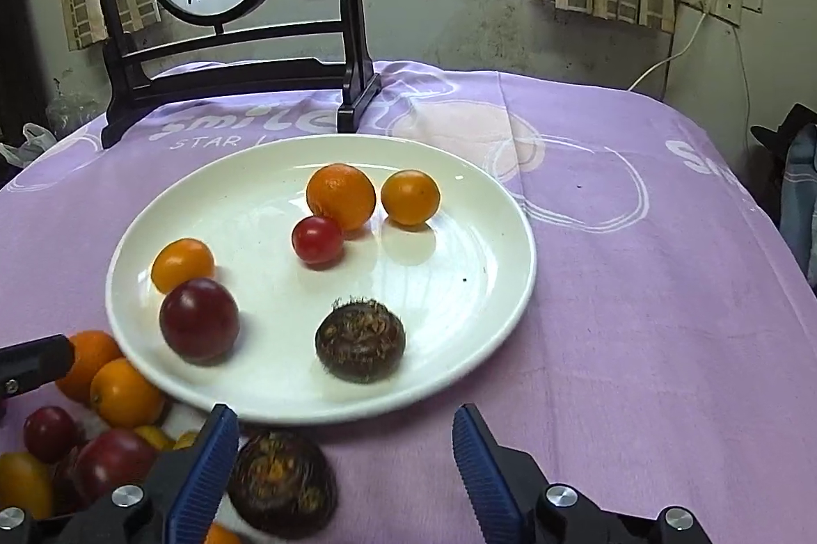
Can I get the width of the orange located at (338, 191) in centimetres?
4.5cm

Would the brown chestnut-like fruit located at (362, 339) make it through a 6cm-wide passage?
Yes

